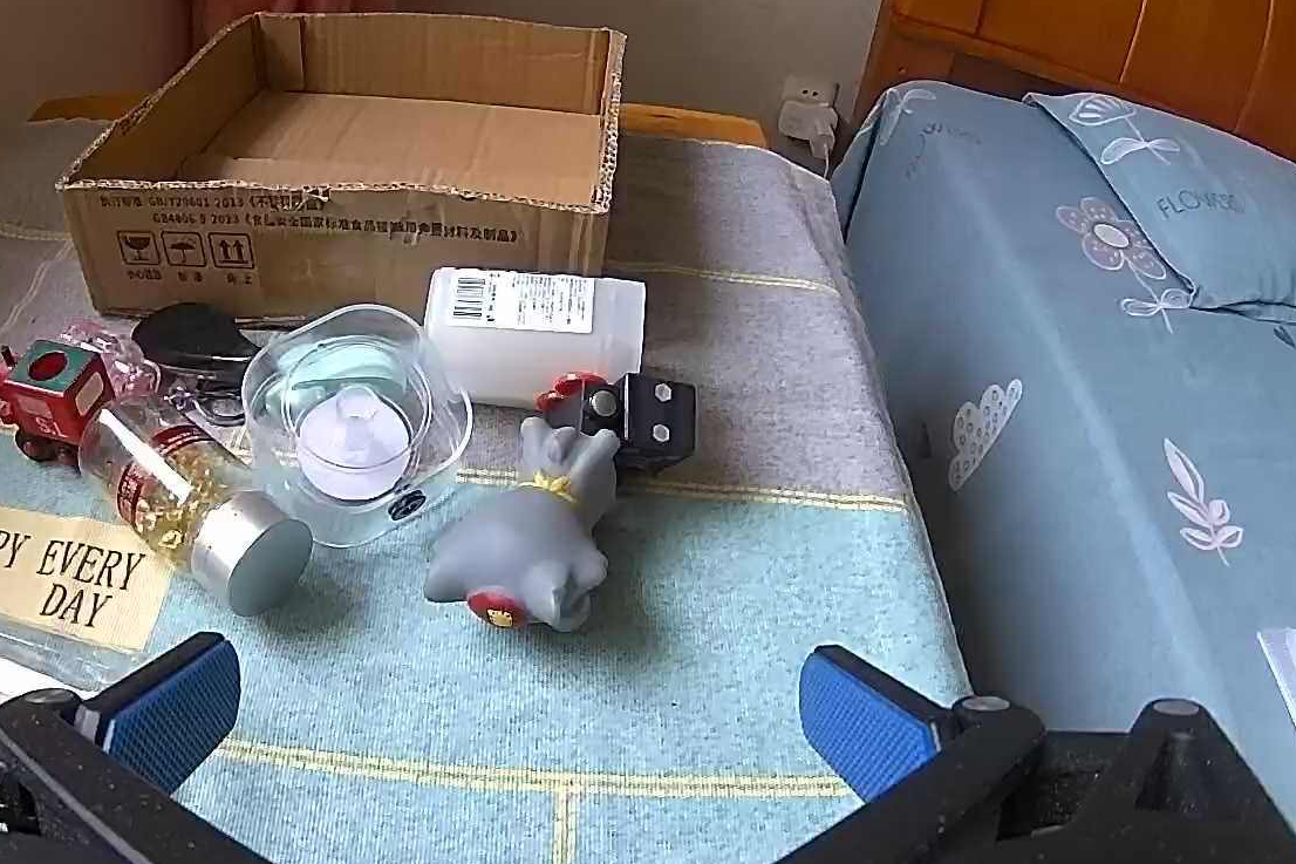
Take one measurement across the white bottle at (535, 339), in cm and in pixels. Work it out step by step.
Physical size ~ 8.0 cm
Edges: (426, 333), (641, 346)
Size in pixels = sqrt((641 - 426)**2 + (346 - 333)**2) = 215 px
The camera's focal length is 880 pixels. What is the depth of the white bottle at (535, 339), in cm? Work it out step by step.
Distance = focal length * physical size / size in pixels = 880 * 8.0 / 215 = 32.7 cm
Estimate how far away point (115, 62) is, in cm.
79.5
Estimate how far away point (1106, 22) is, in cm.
88.6
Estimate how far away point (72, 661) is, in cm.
27.3
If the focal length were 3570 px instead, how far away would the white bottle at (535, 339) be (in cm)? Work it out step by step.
Distance = focal length * physical size / size in pixels = 3570 * 8.0 / 215 = 132.8 cm
